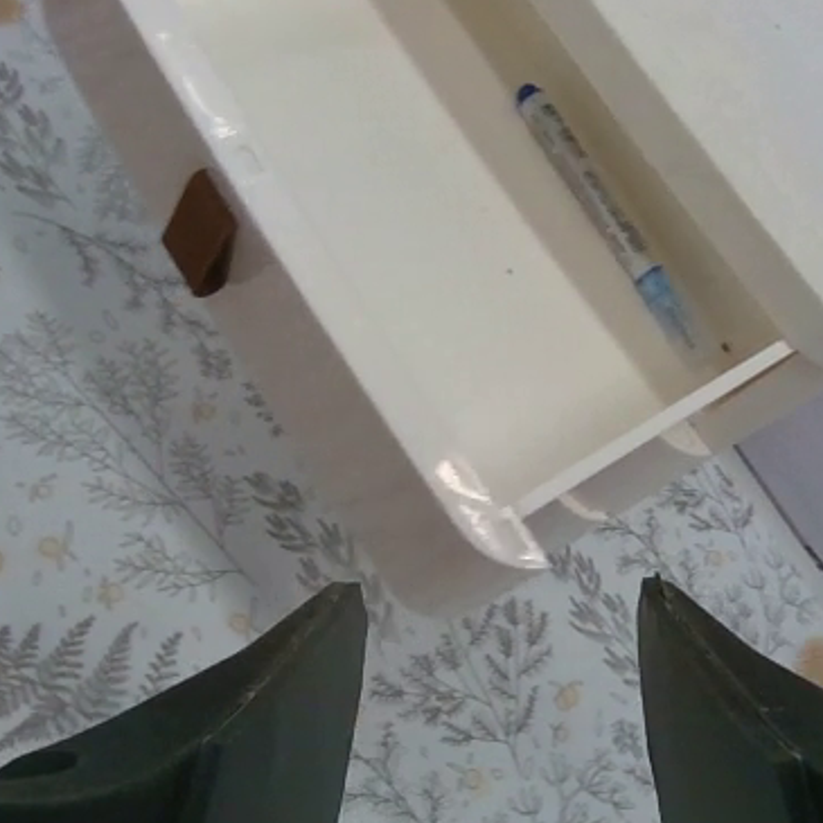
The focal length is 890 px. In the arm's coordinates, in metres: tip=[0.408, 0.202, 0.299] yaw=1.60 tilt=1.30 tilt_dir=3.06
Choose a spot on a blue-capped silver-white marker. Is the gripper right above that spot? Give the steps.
Blue-capped silver-white marker: at (555, 138)
Spot straight below the gripper: (258, 766)
Error right in the image ≈ 0.068 m
Error up in the image ≈ 0.230 m
Image right, in the arm's axes = (cos(yaw), sin(yaw)) = (cos(1.60), sin(1.60)) = (-0.029, 1.000)
Image up, in the arm's axes = (-sin(yaw), cos(yaw)) = (-1.000, -0.029)
Move = error right × image right + error up × image up = 0.068 × (-0.029, 1.000) + 0.230 × (-1.000, -0.029) = (-0.232, 0.061) m
Target = tip + move = (0.408, 0.202) + (-0.232, 0.061) = (0.176, 0.263) m
Distance to move = √((-0.232)² + 0.061²) = 0.240 m
Lined up (within 0.02 m)? 0.240 ≥ 0.02, so no
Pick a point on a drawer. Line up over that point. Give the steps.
Drawer: at (479, 388)
Spot straight below the gripper: (258, 766)
Error right in the image ≈ 0.041 m
Error up in the image ≈ 0.116 m
Image right, in the arm's axes = (cos(yaw), sin(yaw)) = (cos(1.60), sin(1.60)) = (-0.029, 1.000)
Image up, in the arm's axes = (-sin(yaw), cos(yaw)) = (-1.000, -0.029)
Move = error right × image right + error up × image up = 0.041 × (-0.029, 1.000) + 0.116 × (-1.000, -0.029) = (-0.117, 0.038) m
Target = tip + move = (0.408, 0.202) + (-0.117, 0.038) = (0.291, 0.240) m
Distance to move = √((-0.117)² + 0.038²) = 0.123 m
Lined up before moving (within 0.02 m)? 0.123 ≥ 0.02, so no
